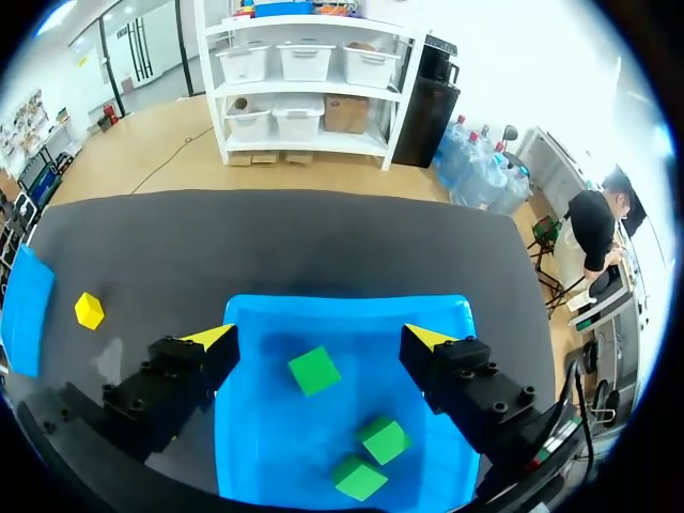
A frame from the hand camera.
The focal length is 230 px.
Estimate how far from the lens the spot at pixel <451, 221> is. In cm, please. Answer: About 28.3 cm.
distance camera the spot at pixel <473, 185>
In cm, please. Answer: Looks like 112.9 cm.
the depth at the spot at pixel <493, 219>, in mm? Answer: Somewhere near 299 mm.
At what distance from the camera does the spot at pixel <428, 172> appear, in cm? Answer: Roughly 150.1 cm from the viewpoint.
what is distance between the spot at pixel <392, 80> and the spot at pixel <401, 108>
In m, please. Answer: It's about 0.219 m.
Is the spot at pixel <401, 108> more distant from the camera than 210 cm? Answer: No.
